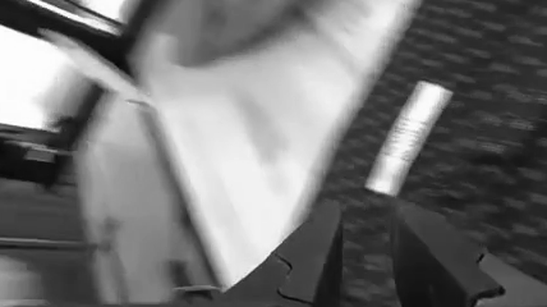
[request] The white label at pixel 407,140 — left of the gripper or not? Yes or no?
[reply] no
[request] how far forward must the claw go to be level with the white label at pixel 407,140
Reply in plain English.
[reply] The approach-axis offset between the TCP and the white label at pixel 407,140 is 17.8 cm.
